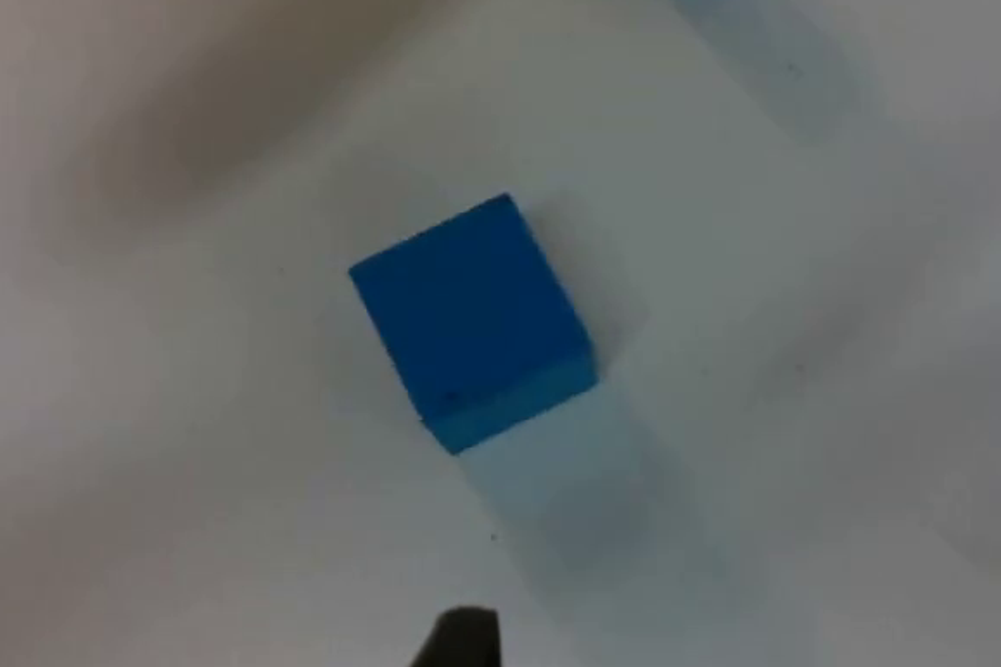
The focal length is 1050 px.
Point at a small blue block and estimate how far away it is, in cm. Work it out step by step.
Pixel: (471, 311)
Edges: (394, 366), (559, 283)
Span in pixels = √((559 − 394)² + (366 − 283)²) = 185 px
Real span ≈ 4.7 cm
Distance from the camera = focal length × real span / span in pixels = 1050 × 4.7 / 185 = 26.7 cm
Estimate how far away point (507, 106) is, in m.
0.34
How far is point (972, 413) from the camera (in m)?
0.31
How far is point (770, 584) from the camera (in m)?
0.30
